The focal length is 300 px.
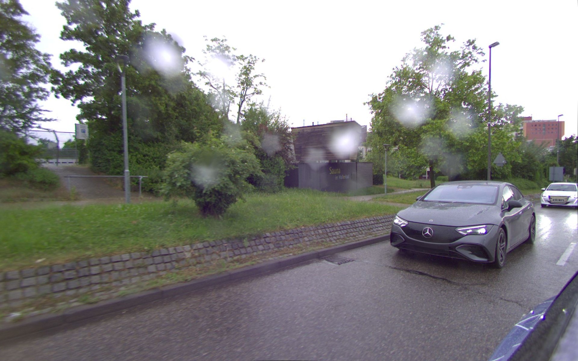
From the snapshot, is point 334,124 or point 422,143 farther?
point 334,124

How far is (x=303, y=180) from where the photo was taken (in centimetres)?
2771

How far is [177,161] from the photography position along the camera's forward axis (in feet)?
19.3

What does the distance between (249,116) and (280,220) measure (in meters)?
20.0

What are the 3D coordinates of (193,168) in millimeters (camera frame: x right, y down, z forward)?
(-1823, -169, 5952)

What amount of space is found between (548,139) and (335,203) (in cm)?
3152

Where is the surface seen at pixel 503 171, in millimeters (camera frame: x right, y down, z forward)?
(20746, -532, 28427)

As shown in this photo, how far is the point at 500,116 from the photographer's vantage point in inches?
958

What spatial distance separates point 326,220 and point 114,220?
4470 mm

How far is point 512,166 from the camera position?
88.9 feet

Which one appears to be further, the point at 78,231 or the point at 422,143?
the point at 422,143

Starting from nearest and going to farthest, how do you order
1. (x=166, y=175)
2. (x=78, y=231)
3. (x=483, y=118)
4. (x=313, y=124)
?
(x=78, y=231)
(x=166, y=175)
(x=483, y=118)
(x=313, y=124)

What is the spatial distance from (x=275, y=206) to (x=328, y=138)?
23.5 metres

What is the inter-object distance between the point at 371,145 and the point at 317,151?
18.9m

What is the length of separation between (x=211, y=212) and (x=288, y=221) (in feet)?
5.57

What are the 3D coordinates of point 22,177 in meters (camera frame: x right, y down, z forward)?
(-9.68, 0.00, 11.00)

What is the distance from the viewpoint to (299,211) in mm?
7469

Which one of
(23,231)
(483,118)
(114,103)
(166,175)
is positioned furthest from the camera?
(483,118)

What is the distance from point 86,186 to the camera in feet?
43.6

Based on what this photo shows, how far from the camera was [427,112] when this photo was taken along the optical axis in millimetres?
25463

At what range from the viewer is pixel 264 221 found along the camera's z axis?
6.40 metres

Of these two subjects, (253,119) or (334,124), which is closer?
(253,119)

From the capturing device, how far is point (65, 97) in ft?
52.7
